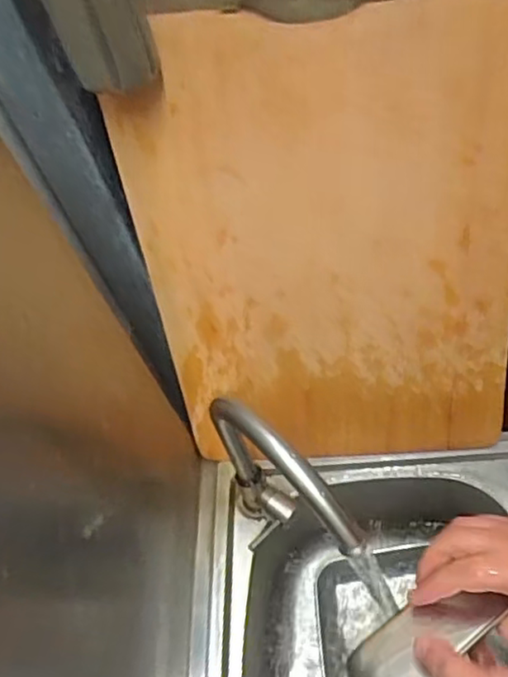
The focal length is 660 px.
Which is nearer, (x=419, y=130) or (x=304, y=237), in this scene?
(x=419, y=130)

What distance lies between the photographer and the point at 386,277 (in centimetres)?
56.5

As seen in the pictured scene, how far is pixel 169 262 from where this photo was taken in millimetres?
578

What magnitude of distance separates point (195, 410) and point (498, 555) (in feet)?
1.112

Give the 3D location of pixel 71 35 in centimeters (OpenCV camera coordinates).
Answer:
(-10.4, -17.8, 43.1)

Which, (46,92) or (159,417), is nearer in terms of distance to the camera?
(46,92)

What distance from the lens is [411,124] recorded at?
1.579 feet

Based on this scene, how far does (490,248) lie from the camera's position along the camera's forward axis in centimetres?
53.3

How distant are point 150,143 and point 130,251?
117 mm

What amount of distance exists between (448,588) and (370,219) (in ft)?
0.944

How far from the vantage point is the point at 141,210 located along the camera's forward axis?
55.1 cm

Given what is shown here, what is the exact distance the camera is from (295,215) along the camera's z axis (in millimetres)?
539

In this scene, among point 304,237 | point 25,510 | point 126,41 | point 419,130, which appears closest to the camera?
point 126,41

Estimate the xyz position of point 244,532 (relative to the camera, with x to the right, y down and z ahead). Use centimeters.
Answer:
(-0.7, 20.1, 67.9)

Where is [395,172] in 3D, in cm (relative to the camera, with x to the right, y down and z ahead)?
(10.9, -12.5, 50.3)

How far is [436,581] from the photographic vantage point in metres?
0.449

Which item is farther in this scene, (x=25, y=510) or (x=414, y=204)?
(x=25, y=510)

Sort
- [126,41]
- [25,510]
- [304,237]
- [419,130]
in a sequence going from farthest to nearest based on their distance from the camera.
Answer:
[25,510], [304,237], [419,130], [126,41]

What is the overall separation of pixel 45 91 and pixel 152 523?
0.389 meters

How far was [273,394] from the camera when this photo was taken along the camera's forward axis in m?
0.646

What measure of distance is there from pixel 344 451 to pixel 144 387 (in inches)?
8.48

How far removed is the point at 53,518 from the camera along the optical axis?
0.629 meters

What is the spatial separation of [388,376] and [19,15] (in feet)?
1.305
